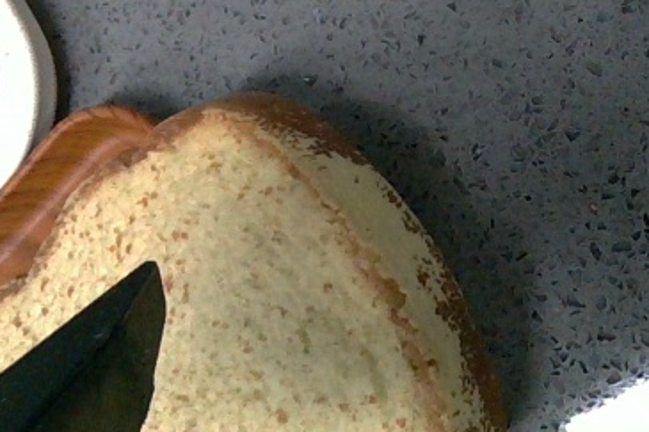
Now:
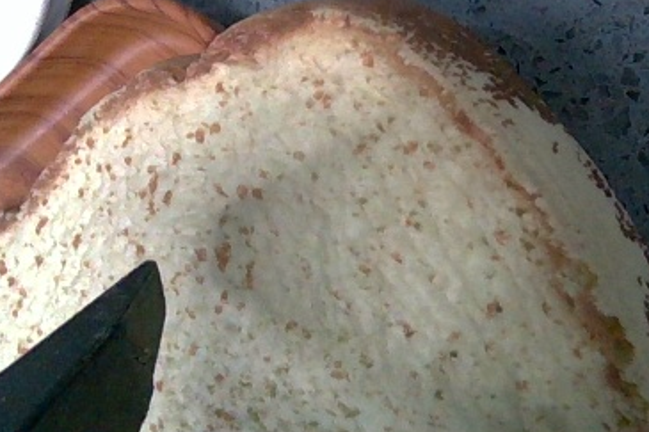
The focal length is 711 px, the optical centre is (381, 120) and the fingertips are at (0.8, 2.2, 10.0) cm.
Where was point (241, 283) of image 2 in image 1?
[181, 299]
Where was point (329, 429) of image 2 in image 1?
[247, 391]
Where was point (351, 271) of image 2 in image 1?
[245, 277]
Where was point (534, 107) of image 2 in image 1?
[347, 155]
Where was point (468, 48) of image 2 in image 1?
[303, 123]
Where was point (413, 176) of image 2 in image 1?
[271, 209]
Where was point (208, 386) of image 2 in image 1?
[169, 379]
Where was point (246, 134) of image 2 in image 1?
[173, 196]
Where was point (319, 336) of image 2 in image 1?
[233, 326]
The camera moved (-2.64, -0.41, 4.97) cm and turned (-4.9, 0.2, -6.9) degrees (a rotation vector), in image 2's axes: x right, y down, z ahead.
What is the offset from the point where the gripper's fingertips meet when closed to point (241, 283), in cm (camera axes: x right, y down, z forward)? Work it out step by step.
Match in image 1: (181, 299)
Lens distortion: small
With the camera's turn undone = (181, 299) rotated by (4.9, -0.2, 6.9) degrees = (165, 211)
Parallax in x = 165 - 241 = -76 px
Pixels from centre = 165 - 381 = -216 px
Depth = (focal length * move right - pixels from centre * move ahead) / parallax = (711 * (-2.64) - (-216) * 4.97) / (-76) = (-1877.04 - (-1073.52)) / (-76) = -803.52 / (-76) = 10.6 cm
Right of the camera = (x - centre x) * depth / focal length = (241 - 381) * 10.6 / 711 = -2.1 cm
Down from the camera = (y - centre y) * depth / focal length = (283 - 120) * 10.6 / 711 = 2.4 cm
Offset = (right, down, depth) - fingertips = (-2.1, 2.4, 10.6) - (0.8, 2.2, 10.0) = (-2.9, 0.2, 0.6) cm
If I closed now, would that point be between the fingertips? maybe
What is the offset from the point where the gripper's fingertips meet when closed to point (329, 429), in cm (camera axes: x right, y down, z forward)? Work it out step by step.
Match in image 1: (247, 391)
Lens distortion: small
With the camera's turn undone = (247, 391) rotated by (4.9, -0.2, 6.9) degrees = (221, 306)
Parallax in y = 306 - 429 = -123 px
Pixels from centre = 306 - 120 = 186 px
Depth = (focal length * move down - pixels from centre * move ahead) / parallax = (711 * (-0.41) - 186 * 4.97) / (-123) = (-291.51 - 924.42) / (-123) = -1215.93 / (-123) = 9.9 cm
Right of the camera = (x - centre x) * depth / focal length = (329 - 381) * 9.9 / 711 = -0.7 cm
Down from the camera = (y - centre y) * depth / focal length = (429 - 120) * 9.9 / 711 = 4.3 cm
Offset = (right, down, depth) - fingertips = (-0.7, 4.3, 9.9) - (0.8, 2.2, 10.0) = (-1.5, 2.1, -0.1) cm
If I closed now, would that point be between the fingertips? maybe
